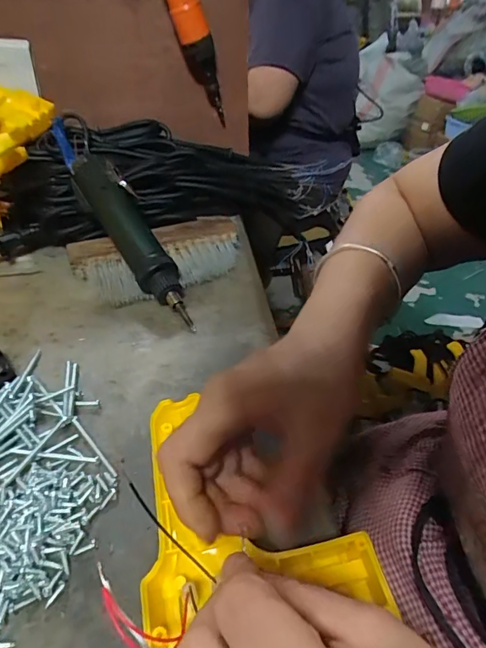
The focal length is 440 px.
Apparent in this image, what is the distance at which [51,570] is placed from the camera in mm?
247

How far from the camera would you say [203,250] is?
511 millimetres

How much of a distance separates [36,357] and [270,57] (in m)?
0.90

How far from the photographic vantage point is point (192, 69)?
1.905 ft

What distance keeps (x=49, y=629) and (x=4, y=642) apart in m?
0.02

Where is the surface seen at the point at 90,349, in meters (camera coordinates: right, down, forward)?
(-0.137, 0.023, 0.396)

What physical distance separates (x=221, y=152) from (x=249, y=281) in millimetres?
272

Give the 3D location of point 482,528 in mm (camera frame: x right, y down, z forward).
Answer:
(137, 117, 251)

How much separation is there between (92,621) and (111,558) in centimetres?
3.3

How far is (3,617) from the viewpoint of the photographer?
229 millimetres

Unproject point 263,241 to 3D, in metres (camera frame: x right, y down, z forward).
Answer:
(0.055, -0.225, 1.191)

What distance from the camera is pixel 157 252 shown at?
42.8 cm

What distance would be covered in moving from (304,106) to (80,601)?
3.570ft

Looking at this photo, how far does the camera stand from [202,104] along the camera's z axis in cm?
67.8

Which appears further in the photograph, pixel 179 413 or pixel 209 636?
pixel 179 413

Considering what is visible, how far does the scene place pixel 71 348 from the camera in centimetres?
39.8

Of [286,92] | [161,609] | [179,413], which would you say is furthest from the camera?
[286,92]

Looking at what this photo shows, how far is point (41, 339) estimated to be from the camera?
1.333 ft

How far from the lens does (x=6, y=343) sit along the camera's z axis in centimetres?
40.2

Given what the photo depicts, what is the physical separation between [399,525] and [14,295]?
42.6cm

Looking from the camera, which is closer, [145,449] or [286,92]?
[145,449]

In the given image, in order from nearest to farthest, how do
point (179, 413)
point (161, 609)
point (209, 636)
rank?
point (209, 636)
point (161, 609)
point (179, 413)

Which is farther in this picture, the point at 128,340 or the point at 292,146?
the point at 292,146
